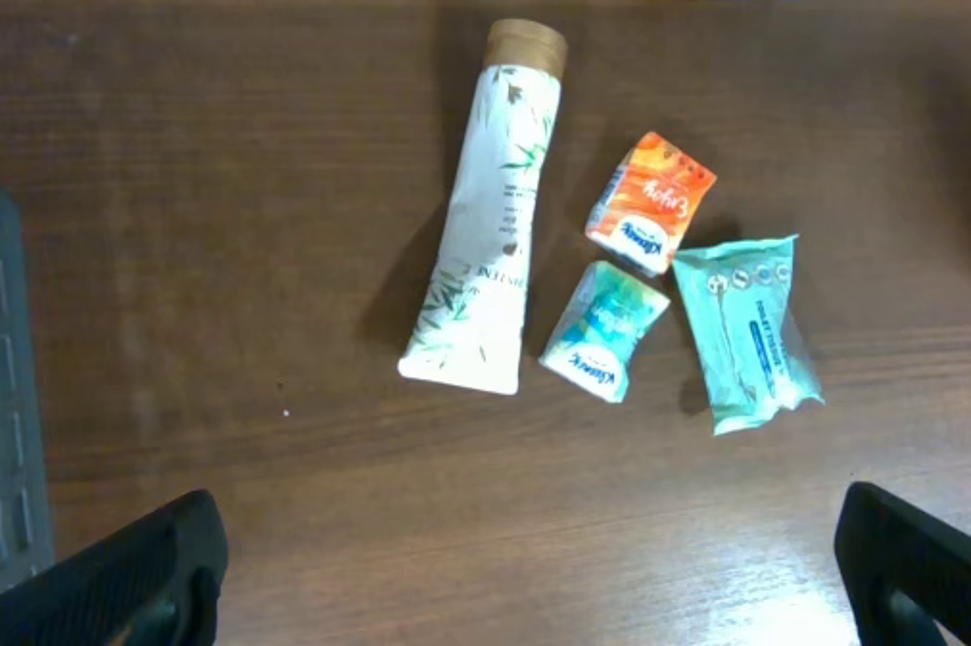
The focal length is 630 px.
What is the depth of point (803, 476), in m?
0.427
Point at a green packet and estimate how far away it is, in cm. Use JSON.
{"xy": [732, 275], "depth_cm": 38.6}
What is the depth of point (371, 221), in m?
0.373
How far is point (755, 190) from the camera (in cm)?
42.9
